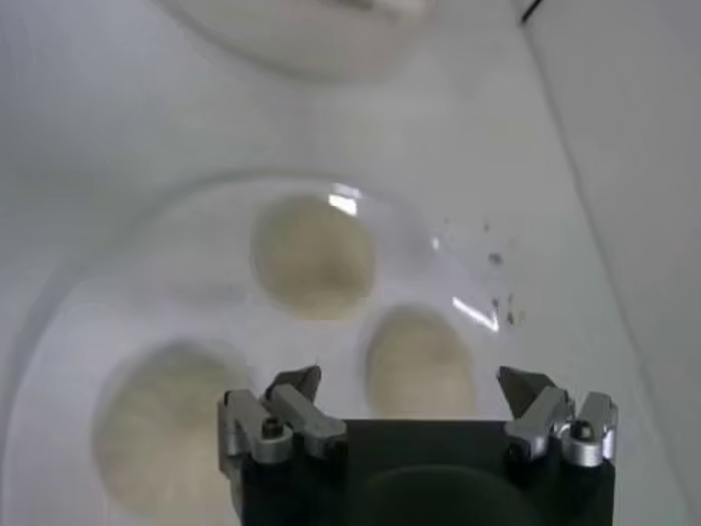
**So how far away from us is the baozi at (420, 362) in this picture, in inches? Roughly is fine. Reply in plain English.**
Relative to the camera, the baozi at (420, 362) sits at a depth of 13 inches.

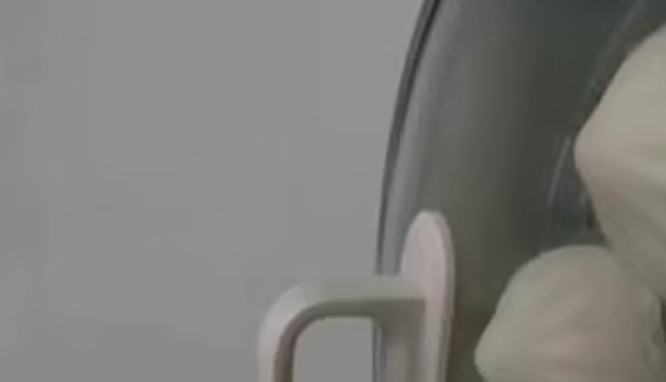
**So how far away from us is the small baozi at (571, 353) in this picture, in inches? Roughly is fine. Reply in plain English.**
Relative to the camera, the small baozi at (571, 353) sits at a depth of 10 inches.

